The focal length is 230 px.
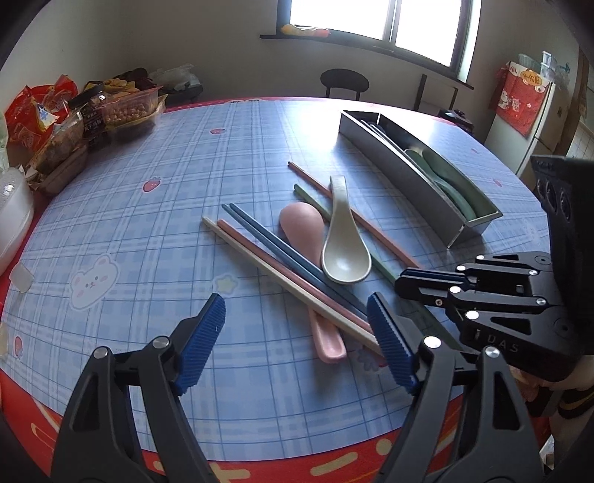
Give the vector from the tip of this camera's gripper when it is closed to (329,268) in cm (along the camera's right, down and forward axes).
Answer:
(2.3, -1.4, 2.7)

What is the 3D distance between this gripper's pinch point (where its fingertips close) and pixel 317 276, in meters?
0.03

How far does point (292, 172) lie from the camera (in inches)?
10.29

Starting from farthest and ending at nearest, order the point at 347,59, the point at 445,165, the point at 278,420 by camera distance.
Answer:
the point at 347,59, the point at 445,165, the point at 278,420

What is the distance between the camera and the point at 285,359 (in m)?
0.13

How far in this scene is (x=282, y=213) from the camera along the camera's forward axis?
0.20m

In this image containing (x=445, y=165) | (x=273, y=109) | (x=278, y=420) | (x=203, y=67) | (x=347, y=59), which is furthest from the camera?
(x=347, y=59)

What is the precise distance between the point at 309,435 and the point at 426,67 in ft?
5.75

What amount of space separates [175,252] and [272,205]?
10.2 cm

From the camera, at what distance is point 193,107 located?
444 millimetres

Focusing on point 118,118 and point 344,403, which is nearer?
point 344,403

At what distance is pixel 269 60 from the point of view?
92.1 cm

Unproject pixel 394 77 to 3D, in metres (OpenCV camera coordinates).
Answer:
(0.605, -1.001, 1.069)

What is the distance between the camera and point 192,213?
8.14 inches

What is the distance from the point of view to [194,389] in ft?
0.35

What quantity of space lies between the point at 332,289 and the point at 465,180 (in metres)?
0.23

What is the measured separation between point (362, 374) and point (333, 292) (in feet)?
0.20

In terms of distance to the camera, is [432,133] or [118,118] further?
[432,133]

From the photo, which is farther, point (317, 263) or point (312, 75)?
point (312, 75)

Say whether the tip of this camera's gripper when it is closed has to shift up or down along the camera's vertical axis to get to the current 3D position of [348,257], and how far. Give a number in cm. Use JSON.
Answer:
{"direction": "up", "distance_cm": 2.1}

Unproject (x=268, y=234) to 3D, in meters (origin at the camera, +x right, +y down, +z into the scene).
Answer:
(-0.022, -0.003, 0.174)

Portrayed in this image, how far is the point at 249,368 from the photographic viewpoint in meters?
0.12

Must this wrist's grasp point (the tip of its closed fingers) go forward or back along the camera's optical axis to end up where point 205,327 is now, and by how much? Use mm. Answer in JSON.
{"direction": "back", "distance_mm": 45}

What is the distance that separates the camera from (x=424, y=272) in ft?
0.49

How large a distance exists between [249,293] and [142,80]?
3.527ft

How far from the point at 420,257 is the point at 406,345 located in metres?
0.14

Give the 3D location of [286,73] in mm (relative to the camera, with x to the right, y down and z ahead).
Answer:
(-58, -880, 994)
